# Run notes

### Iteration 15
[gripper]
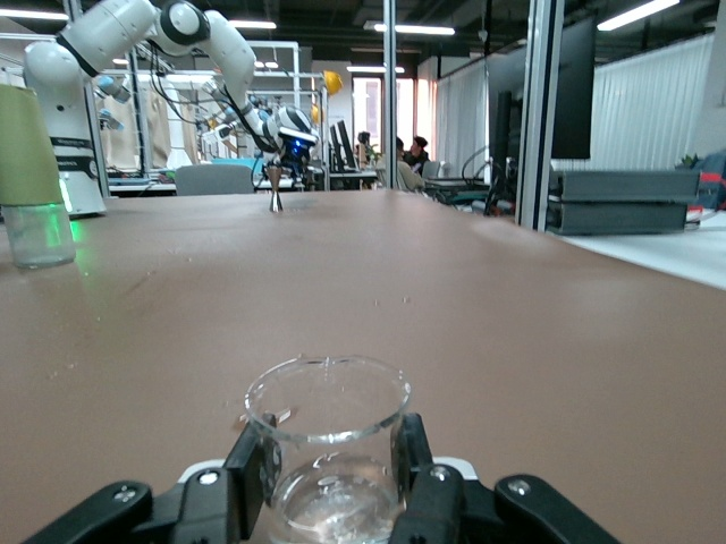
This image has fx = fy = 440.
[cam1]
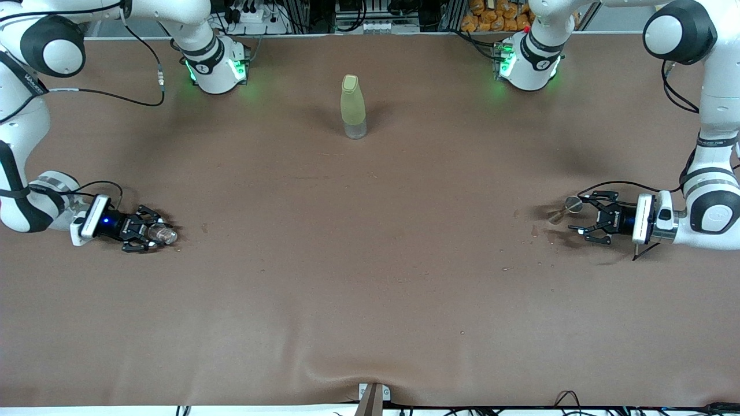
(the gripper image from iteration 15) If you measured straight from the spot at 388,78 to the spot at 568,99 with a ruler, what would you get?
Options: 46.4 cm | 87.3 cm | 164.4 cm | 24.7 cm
87.3 cm
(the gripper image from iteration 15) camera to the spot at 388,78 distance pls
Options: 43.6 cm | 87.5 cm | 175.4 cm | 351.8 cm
175.4 cm

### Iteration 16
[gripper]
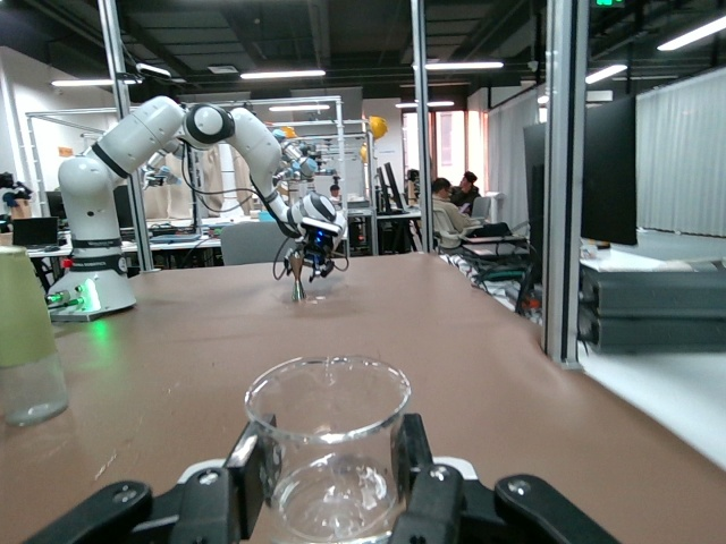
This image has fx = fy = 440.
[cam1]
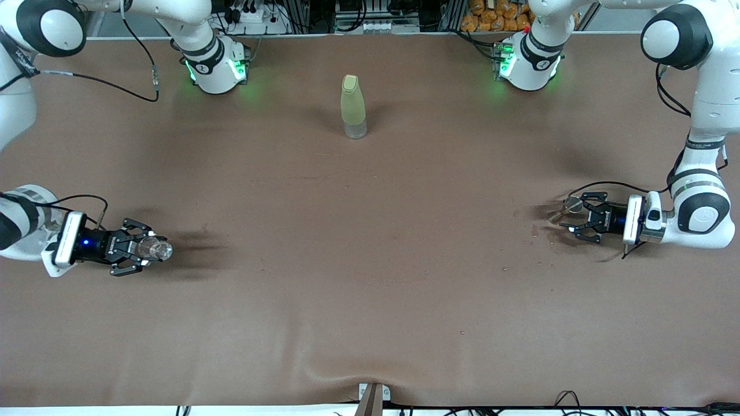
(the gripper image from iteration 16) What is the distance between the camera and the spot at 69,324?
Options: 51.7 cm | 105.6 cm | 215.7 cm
105.6 cm
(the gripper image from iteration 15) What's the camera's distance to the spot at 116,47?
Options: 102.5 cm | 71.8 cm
102.5 cm
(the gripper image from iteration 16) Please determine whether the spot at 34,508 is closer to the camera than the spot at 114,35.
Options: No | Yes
Yes
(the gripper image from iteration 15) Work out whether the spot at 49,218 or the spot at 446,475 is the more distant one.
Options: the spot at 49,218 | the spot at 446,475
the spot at 49,218
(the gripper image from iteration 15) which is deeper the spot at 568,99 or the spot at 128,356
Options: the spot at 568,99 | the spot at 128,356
the spot at 568,99
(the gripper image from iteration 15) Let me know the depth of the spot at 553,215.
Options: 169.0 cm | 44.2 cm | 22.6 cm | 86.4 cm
86.4 cm
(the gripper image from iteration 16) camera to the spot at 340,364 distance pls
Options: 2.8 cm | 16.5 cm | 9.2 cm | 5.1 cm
16.5 cm
